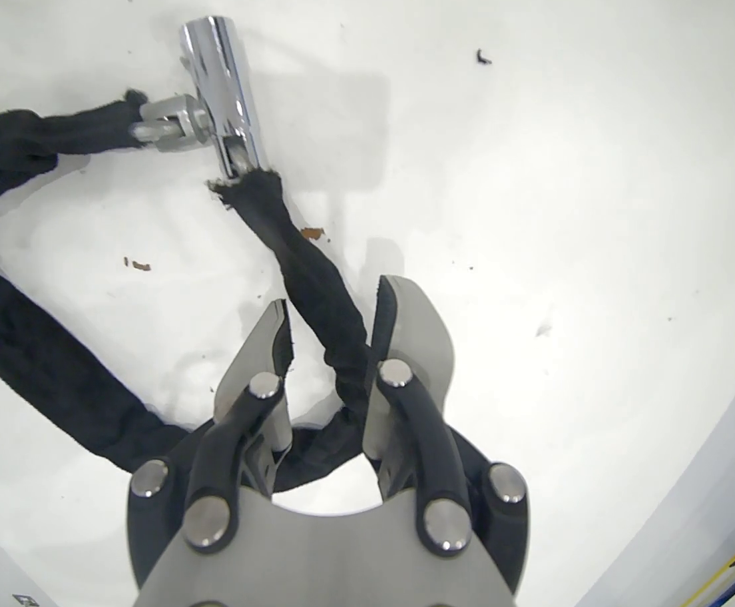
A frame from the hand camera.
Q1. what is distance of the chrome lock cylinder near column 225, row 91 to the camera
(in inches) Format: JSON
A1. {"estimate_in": 3.9}

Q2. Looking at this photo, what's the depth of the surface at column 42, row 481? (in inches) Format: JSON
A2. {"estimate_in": 7.3}

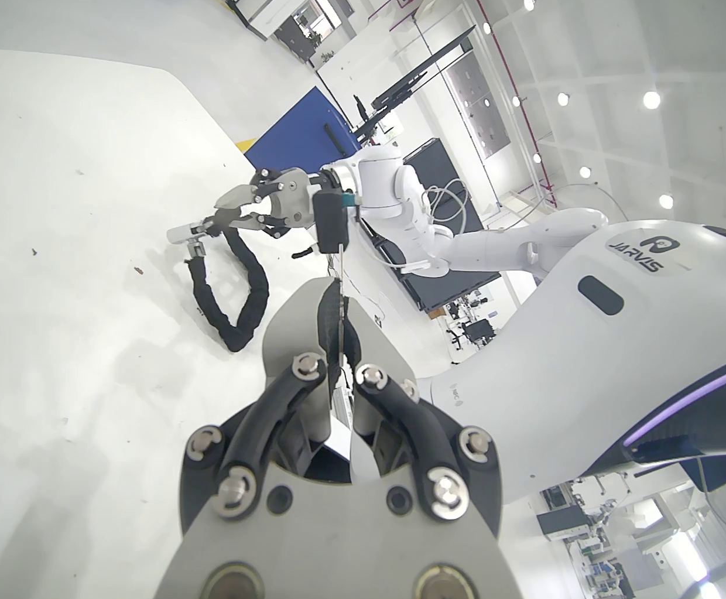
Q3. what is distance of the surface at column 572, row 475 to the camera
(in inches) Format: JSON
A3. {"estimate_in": 13.6}

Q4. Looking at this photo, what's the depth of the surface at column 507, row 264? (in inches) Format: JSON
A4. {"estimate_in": 23.0}

